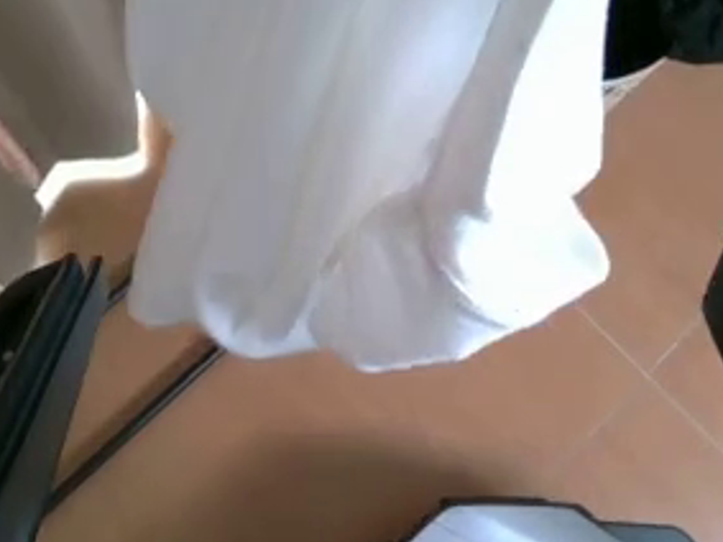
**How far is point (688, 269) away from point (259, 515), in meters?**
0.76 meters

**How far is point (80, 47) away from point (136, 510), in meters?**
0.62 meters

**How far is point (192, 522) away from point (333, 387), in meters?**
0.28 meters

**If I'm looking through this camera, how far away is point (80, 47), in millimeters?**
981 millimeters

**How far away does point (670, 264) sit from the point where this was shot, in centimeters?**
133 centimeters

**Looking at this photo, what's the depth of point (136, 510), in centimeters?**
116 centimeters

